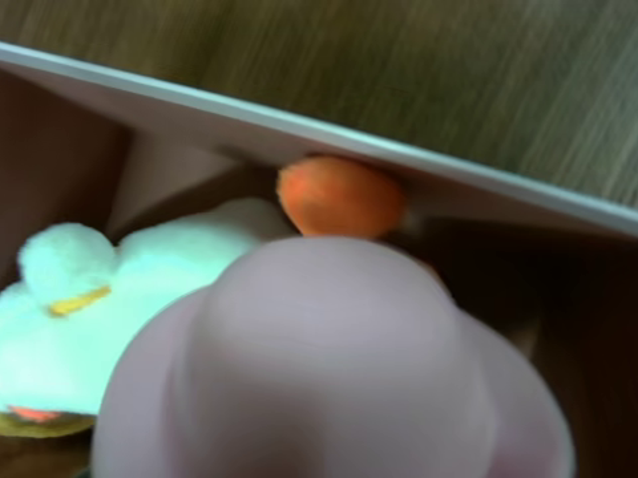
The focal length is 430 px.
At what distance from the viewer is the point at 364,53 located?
178 mm

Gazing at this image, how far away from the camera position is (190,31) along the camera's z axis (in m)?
0.194

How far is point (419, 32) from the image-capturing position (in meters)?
0.173

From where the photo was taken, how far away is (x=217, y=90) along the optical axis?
19.1 centimetres

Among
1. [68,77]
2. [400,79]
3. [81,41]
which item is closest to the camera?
[68,77]

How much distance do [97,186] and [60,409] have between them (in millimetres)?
90

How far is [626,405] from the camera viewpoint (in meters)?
0.094

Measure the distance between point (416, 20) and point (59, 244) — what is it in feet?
0.502

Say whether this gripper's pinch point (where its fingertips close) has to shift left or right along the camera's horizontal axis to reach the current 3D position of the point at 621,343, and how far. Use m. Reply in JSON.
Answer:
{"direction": "right", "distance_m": 0.075}

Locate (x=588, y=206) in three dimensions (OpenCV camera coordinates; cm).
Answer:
(5.4, -0.7, 8.6)

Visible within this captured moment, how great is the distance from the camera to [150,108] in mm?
116

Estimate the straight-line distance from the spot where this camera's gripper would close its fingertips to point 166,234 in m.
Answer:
0.066

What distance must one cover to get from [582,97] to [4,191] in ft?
0.681

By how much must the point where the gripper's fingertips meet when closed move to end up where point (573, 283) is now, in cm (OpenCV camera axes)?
(9.2, -1.8, 5.9)

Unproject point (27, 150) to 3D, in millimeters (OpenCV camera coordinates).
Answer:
(-97, -29, 144)

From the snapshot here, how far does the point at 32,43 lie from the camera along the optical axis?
0.212 m

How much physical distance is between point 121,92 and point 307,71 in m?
0.095

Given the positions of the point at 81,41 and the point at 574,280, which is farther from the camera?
the point at 81,41

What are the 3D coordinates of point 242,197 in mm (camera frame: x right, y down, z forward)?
(-32, -18, 182)

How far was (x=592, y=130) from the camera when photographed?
0.159 meters

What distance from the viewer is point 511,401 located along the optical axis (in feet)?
0.255

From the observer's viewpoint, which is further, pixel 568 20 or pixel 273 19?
pixel 273 19

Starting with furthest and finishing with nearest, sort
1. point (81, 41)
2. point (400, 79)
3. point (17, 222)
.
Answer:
1. point (81, 41)
2. point (400, 79)
3. point (17, 222)

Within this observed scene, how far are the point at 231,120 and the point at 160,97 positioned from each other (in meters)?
0.017

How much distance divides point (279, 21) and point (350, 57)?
0.036 m

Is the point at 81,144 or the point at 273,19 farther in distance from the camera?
the point at 273,19
